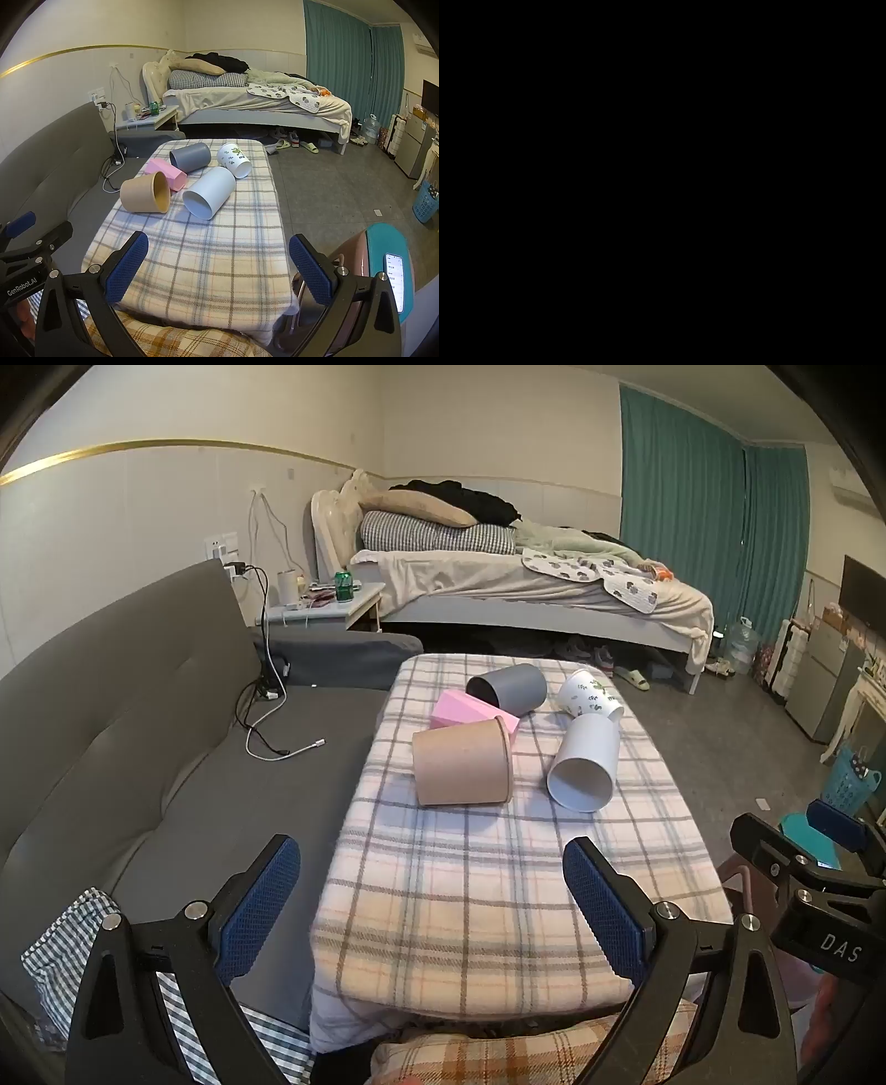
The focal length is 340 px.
Compare the depth of the spot at pixel (342,552) and the tan cup at (462,763); which is closer to the camera?

The tan cup at (462,763).

I want to know how far the white patterned cup at (590,696) is from the camera.

42.4cm.

What's the front-to-back distance from the grey cup at (510,687) to the grey sofa at (137,725), relative to the camera?

9.2cm.

